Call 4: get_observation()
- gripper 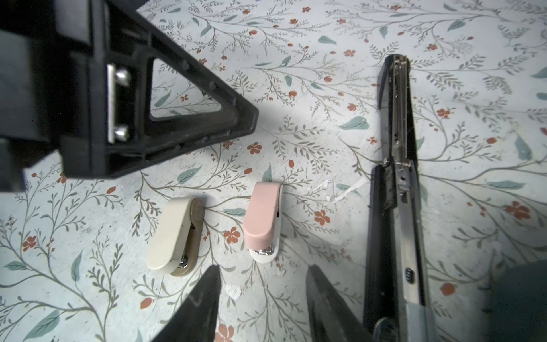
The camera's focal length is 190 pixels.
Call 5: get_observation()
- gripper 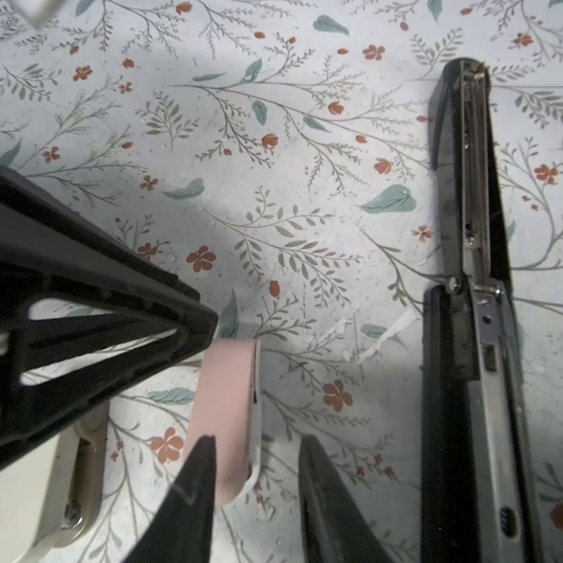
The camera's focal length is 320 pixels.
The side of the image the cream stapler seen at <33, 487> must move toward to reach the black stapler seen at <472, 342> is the right.
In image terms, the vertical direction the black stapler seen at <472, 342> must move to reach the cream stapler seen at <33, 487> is down.
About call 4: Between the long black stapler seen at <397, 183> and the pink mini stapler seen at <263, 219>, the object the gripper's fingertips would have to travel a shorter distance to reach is the pink mini stapler.
